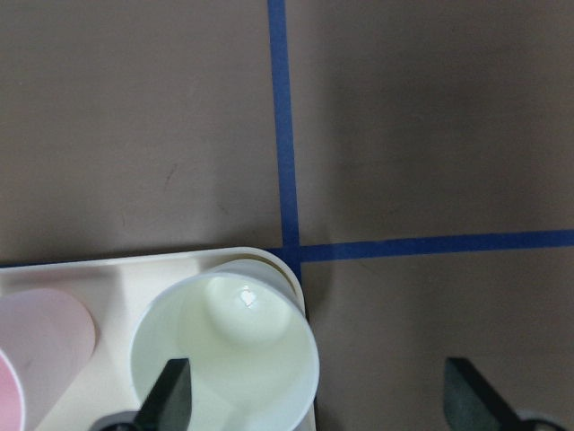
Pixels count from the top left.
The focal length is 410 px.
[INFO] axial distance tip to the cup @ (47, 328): 4.4 cm
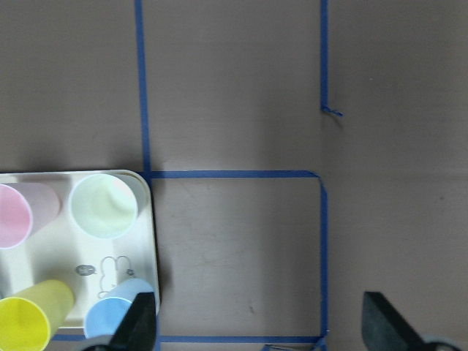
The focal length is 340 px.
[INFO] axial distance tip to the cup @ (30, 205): 22.4 cm
